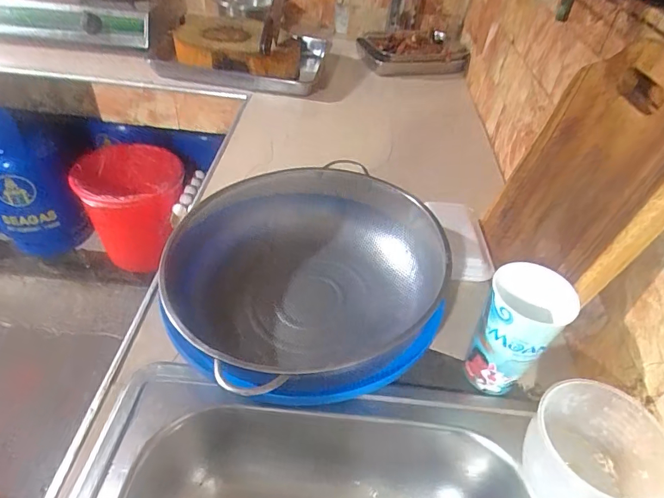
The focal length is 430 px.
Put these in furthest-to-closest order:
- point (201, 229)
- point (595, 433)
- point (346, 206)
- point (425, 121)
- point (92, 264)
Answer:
1. point (92, 264)
2. point (425, 121)
3. point (346, 206)
4. point (201, 229)
5. point (595, 433)

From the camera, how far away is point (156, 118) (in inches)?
45.66

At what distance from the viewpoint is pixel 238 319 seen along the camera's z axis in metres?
0.563

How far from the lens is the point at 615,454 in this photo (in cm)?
46.5

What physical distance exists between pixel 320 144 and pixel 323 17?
1.964ft

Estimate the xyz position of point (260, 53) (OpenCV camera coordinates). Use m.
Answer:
(-0.172, -0.478, 1.061)

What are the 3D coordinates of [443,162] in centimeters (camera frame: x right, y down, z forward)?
(29.4, -22.8, 112.8)

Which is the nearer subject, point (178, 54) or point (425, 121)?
point (425, 121)

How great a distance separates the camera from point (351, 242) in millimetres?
661

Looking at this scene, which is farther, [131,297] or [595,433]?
[131,297]

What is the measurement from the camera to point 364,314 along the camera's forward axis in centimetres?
58.9

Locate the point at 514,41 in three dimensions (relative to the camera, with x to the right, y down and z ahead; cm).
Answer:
(38.4, -43.6, 89.8)

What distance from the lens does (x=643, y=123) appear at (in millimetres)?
437

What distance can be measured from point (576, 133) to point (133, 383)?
2.014 ft

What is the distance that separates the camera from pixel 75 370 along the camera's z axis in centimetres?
147.3

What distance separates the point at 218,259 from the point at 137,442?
0.235m

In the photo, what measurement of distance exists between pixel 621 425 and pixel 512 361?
131 mm

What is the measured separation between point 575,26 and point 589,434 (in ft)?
1.946

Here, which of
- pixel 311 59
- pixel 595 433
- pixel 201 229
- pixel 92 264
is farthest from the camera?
pixel 92 264

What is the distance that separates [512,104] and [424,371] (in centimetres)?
64.5

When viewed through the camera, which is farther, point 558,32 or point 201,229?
point 558,32

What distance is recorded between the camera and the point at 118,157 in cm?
153.1

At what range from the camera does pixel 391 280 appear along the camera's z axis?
61.4 cm
